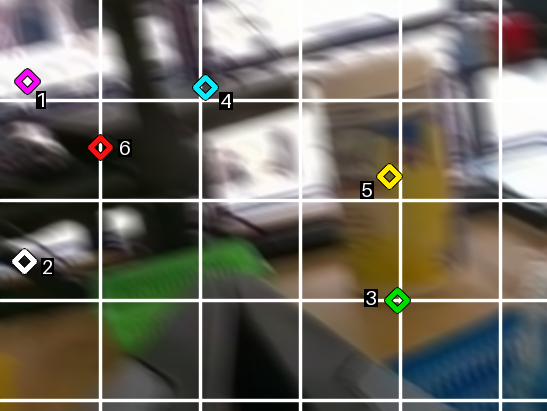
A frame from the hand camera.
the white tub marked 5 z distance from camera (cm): 58.1
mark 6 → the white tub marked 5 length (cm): 66.4
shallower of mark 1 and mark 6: mark 6
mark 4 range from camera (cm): 139.7
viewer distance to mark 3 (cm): 61.6
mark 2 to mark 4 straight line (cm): 75.3
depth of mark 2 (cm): 72.5
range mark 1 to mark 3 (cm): 309.4
